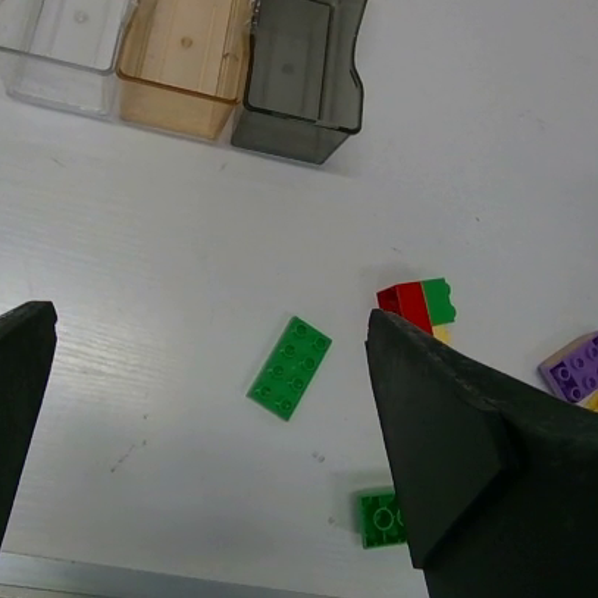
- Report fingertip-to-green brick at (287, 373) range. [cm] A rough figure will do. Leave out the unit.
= 25
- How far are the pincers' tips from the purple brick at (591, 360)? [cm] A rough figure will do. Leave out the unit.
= 39
